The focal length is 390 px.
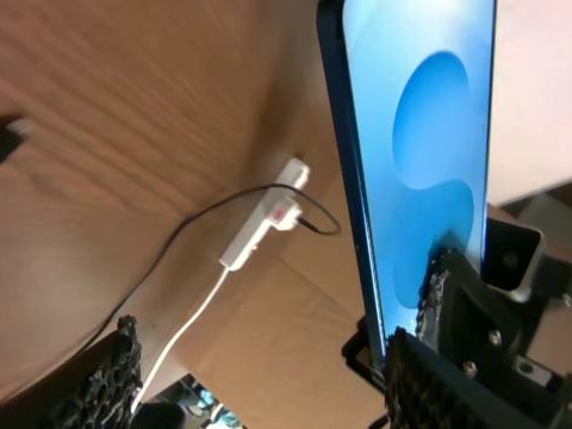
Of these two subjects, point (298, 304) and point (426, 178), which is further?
point (298, 304)

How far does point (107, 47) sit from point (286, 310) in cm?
90.7

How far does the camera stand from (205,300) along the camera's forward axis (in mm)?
691

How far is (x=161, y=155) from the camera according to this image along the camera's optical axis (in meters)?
0.31

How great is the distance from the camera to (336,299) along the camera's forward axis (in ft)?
3.38

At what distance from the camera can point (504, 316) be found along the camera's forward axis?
186 millimetres

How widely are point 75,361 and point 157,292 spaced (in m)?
0.44

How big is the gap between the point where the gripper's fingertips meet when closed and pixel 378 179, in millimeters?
58

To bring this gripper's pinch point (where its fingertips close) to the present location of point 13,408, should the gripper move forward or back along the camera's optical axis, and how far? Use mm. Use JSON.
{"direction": "back", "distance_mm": 38}

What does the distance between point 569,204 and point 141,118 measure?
994 mm

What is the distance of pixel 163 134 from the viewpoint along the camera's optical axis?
0.967 ft

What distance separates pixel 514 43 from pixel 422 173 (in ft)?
1.30

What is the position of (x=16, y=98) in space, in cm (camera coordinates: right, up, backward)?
(-13.0, 5.6, -17.8)

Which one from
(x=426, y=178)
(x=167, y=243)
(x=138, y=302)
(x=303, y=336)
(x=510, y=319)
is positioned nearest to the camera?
(x=426, y=178)

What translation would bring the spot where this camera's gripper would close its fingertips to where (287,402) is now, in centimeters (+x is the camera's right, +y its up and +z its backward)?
(1.0, -45.1, -90.2)

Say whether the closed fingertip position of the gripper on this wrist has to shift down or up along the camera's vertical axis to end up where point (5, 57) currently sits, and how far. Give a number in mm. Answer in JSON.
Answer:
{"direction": "up", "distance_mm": 103}

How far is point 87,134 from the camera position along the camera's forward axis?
230 millimetres

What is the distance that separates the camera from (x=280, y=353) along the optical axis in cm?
102.0

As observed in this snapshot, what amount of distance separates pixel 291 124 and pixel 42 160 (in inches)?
14.04

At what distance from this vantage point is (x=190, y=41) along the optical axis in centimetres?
25.7

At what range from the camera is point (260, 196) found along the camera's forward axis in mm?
601

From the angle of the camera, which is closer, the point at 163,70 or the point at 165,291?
the point at 163,70

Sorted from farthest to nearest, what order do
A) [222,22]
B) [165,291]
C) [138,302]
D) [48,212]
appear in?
[165,291], [138,302], [222,22], [48,212]

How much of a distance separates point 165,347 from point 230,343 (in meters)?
0.40

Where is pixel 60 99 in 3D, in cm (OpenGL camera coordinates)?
(-12.0, 6.1, -19.8)

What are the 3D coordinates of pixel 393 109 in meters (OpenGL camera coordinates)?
(0.029, 0.029, -0.107)
